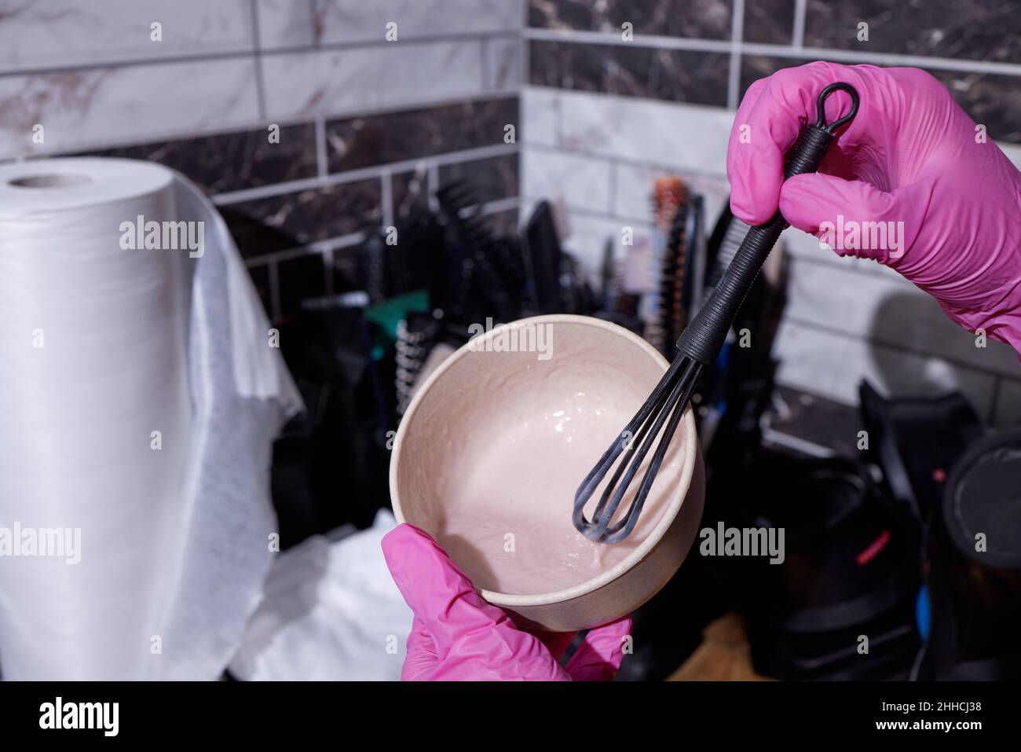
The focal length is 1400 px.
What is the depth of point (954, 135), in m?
0.595
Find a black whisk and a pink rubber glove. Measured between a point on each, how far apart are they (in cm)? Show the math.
Black whisk: at (694, 356), depth ≈ 53.5 cm
Pink rubber glove: at (481, 626), depth ≈ 56.3 cm
Gap across the image ≈ 13.6 cm
Depth gap = 56.3 - 53.5 = 2.8 cm
Straight-line distance = sqrt(gap across the image^2 + depth gap^2) = sqrt(13.6^2 + 2.8^2) = 13.9 cm
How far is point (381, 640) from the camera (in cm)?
87.6
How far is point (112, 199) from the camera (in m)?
0.705
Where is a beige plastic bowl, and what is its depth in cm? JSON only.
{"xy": [503, 410], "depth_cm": 62.6}
